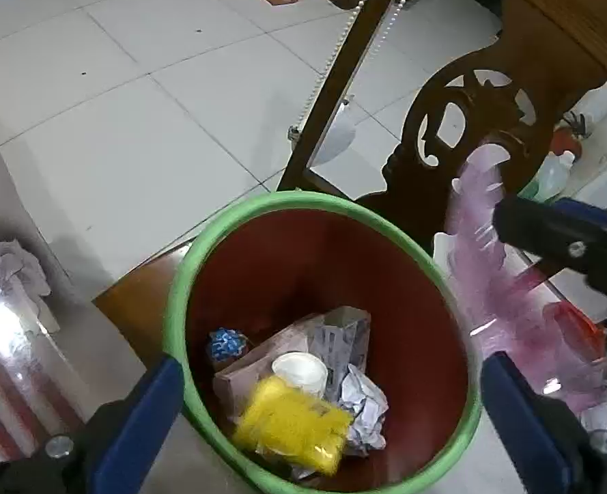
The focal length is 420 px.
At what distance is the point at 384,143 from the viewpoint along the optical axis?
4.811 feet

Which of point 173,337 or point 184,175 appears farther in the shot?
point 184,175

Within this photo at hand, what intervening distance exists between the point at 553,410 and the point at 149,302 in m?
0.48

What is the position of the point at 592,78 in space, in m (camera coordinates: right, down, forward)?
(0.294, -0.175, 0.332)

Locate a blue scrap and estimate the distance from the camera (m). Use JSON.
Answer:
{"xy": [226, 344], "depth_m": 0.427}

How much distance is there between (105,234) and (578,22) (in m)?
1.04

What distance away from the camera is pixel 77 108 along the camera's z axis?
1131mm

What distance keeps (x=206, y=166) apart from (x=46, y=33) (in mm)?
940

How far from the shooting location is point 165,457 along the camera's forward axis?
15.6 centimetres

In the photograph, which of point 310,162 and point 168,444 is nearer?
point 168,444

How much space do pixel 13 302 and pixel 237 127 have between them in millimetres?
1201

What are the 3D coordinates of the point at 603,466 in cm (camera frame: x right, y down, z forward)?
(5.9, 4.5, 6.0)

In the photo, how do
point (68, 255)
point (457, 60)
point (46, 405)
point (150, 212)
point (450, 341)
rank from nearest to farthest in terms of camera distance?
point (46, 405), point (450, 341), point (457, 60), point (68, 255), point (150, 212)

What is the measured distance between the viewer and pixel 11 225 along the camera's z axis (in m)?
0.19

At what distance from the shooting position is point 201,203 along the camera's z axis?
110.9 cm

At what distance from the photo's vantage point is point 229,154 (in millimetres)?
1227

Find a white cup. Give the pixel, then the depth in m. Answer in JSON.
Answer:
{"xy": [300, 371], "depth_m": 0.371}

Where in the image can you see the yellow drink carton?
(293,424)

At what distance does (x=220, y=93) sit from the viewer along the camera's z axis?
1.34m

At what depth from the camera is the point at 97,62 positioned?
1.25 metres
